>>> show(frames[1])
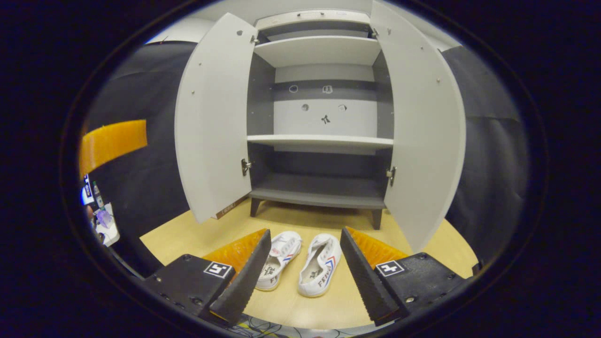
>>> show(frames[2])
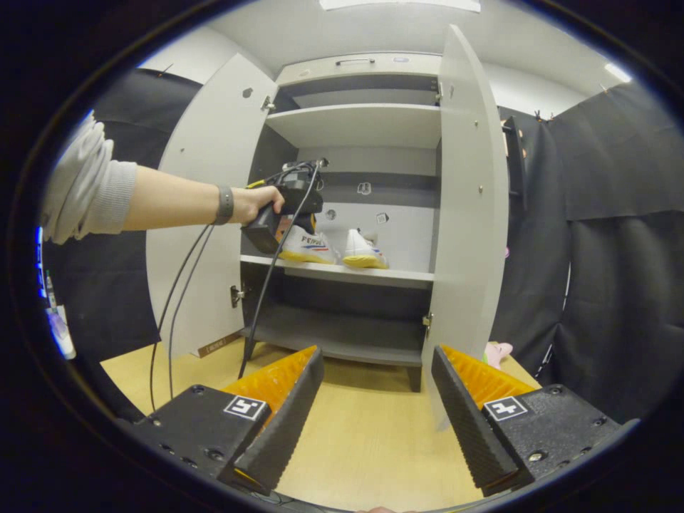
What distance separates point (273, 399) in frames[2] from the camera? 8.4 cm.
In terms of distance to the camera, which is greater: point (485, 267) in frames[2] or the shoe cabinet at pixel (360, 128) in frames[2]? The shoe cabinet at pixel (360, 128) in frames[2].
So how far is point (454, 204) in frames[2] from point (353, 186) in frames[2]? 47.2 cm.
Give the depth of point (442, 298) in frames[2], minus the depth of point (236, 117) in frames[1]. -5.6 cm.
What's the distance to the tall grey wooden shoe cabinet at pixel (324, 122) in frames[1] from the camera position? 65.8 cm.
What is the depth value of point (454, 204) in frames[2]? 32.1 cm.
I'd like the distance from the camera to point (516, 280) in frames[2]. 78.7 cm.
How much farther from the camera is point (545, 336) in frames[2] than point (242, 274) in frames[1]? 66.7 cm.
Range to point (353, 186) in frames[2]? 73.7 cm.
